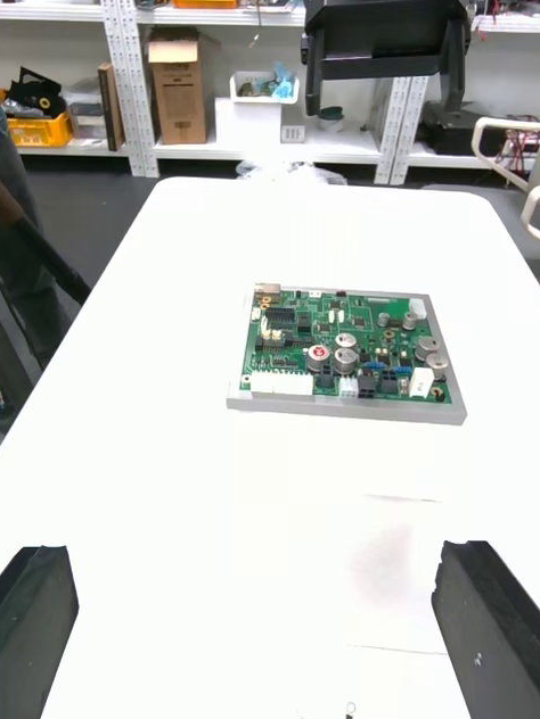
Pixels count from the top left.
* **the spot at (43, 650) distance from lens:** 0.09 m
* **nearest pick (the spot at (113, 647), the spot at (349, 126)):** The spot at (113, 647)
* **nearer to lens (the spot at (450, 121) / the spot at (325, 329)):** The spot at (325, 329)
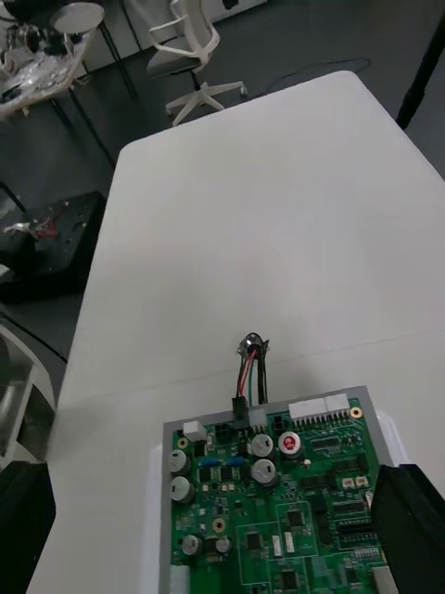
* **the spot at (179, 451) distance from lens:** 0.32 m
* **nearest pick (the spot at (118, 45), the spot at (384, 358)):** The spot at (384, 358)
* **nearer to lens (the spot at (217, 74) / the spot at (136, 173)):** The spot at (136, 173)
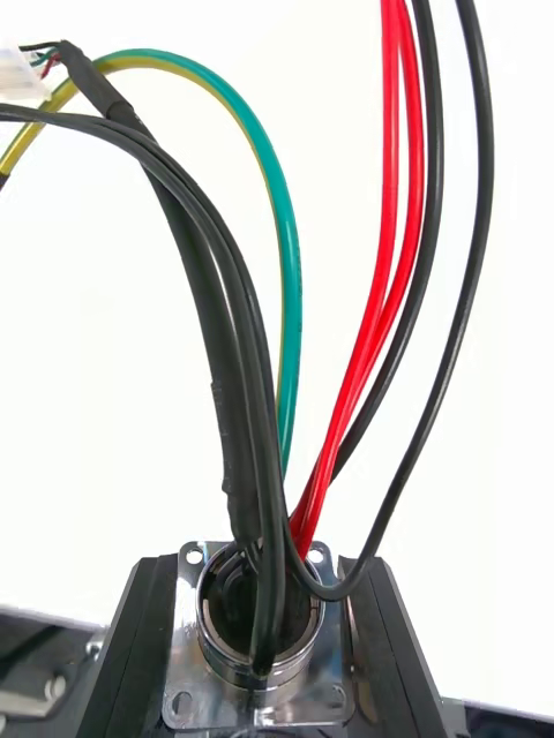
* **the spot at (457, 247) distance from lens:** 0.18 m
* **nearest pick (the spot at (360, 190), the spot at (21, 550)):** The spot at (360, 190)
